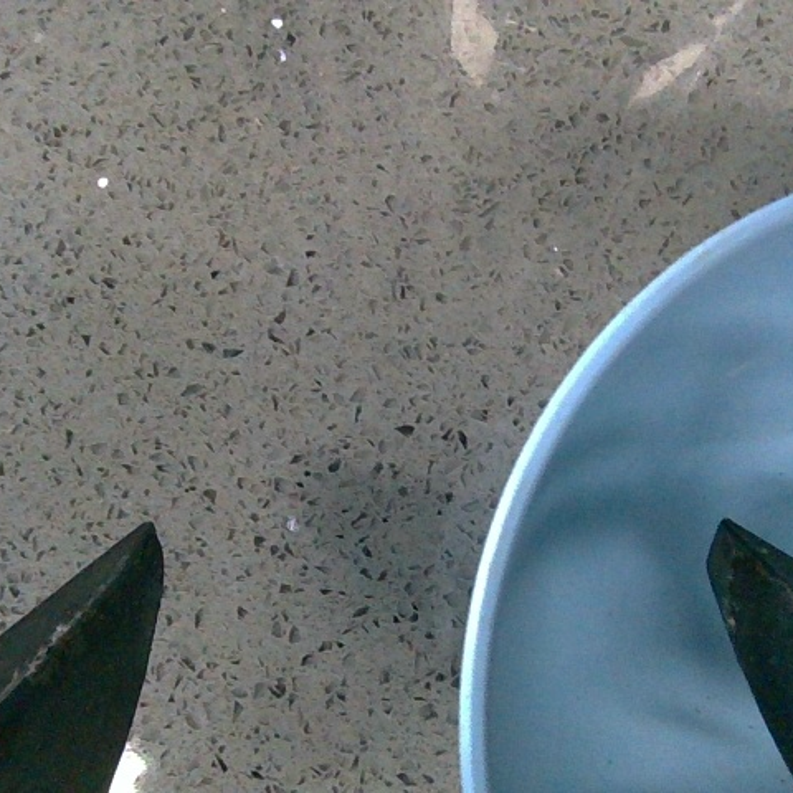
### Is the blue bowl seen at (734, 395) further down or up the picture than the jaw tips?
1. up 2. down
1.

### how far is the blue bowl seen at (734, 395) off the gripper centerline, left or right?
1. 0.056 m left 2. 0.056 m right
2.

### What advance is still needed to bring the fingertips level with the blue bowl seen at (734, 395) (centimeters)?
2.3 cm.

